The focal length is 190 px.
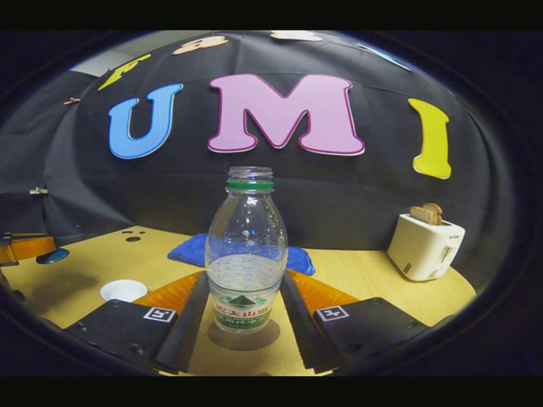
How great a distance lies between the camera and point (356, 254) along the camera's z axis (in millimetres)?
429

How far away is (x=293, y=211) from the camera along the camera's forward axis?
0.436 m

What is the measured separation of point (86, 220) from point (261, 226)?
2.728 feet

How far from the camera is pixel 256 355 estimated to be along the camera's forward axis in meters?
0.133

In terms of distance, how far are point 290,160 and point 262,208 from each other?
12.11 inches

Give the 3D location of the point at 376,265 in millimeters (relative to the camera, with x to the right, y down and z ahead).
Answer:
(254, 154, 365)

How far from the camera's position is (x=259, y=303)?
11.6cm

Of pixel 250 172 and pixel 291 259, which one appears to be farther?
pixel 291 259

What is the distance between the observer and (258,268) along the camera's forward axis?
11.0cm

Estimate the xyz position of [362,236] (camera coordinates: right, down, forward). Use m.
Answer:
(0.240, 0.087, 0.436)

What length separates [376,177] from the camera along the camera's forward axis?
0.388m

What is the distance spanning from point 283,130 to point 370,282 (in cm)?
39.2

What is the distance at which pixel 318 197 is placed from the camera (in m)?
0.419

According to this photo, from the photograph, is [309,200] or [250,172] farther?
[309,200]

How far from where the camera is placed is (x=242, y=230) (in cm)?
11.0

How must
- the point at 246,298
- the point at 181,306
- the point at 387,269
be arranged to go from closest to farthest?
the point at 181,306 → the point at 246,298 → the point at 387,269

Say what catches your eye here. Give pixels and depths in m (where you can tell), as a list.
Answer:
- blue cloth (189, 249): 0.356 m
- round brown coaster (243, 341)
- white teacup (123, 290)
- white toaster (425, 246)
- water bottle (246, 255)

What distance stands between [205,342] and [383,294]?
0.982ft
